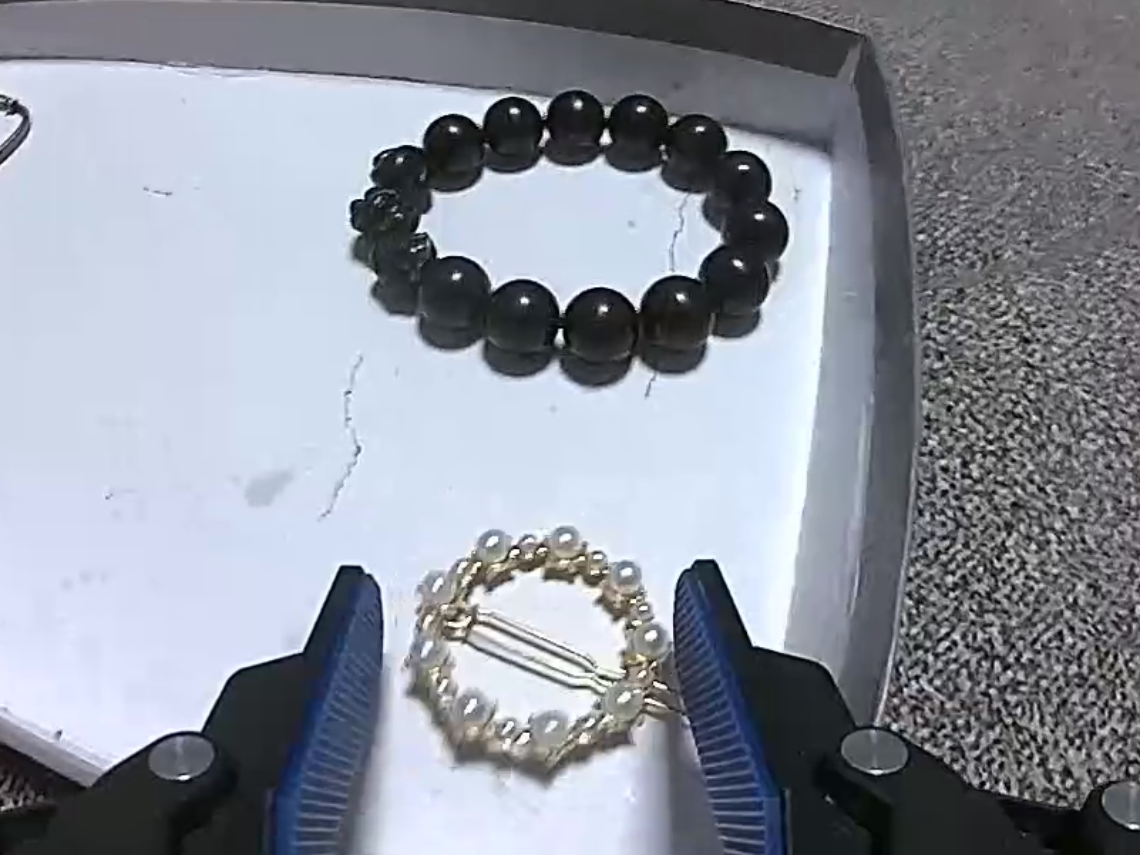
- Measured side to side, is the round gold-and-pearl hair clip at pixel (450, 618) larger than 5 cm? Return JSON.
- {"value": false}
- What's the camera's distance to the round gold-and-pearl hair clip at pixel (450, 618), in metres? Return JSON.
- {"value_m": 0.132}
